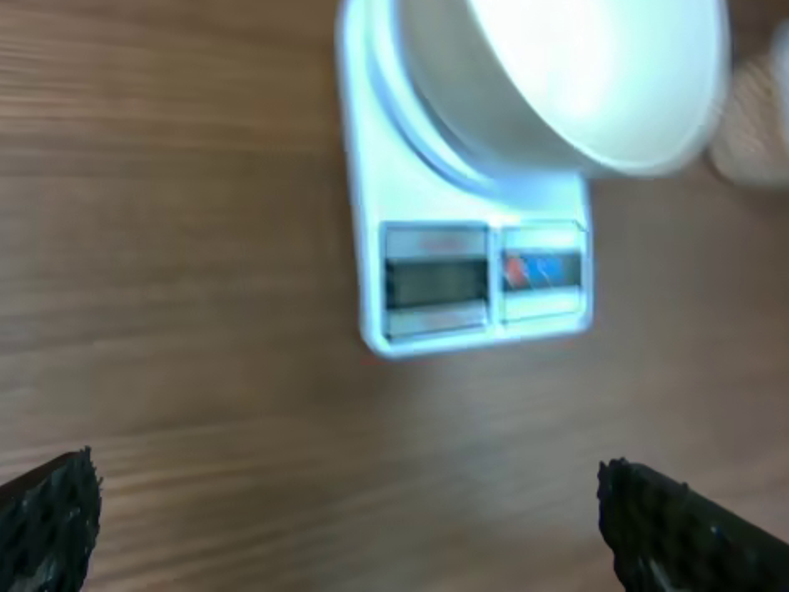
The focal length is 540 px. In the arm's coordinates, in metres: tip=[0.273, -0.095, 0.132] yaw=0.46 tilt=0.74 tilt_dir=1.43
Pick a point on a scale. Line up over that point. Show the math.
Scale: pixel (469, 224)
Where the gripper would land: (198, 414)
Offset right in the image ≈ 0.126 m
Offset up in the image ≈ 0.093 m
Image right, in the arm's axes = (cos(yaw), sin(yaw)) = (cos(0.46), sin(0.46)) = (0.896, 0.444)
Image up, in the arm's axes = (-sin(yaw), cos(yaw)) = (-0.444, 0.896)
Move = offset right × image right + offset up × image up = 0.126 × (0.896, 0.444) + 0.093 × (-0.444, 0.896) = (0.072, 0.139) m
New position = tip + move = (0.273, -0.095) + (0.072, 0.139) = (0.345, 0.044) m
Length of the move = √(0.072² + 0.139²) = 0.157 m
Lined up before the move (within 0.02 m)? 0.157 ≥ 0.02, so no
